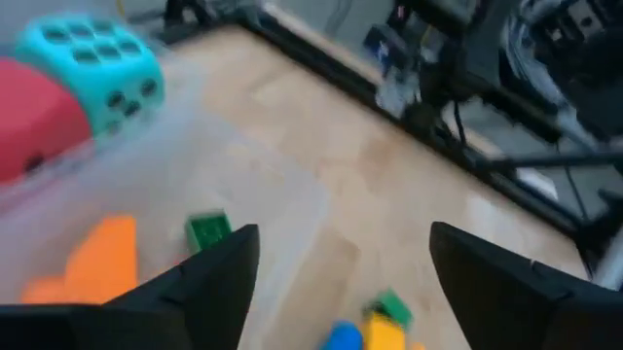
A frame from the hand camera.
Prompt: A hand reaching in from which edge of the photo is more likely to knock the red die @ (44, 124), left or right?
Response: left

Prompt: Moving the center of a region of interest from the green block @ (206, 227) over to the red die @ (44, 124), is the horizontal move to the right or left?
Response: left

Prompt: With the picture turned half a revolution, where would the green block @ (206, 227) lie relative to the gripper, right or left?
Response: right

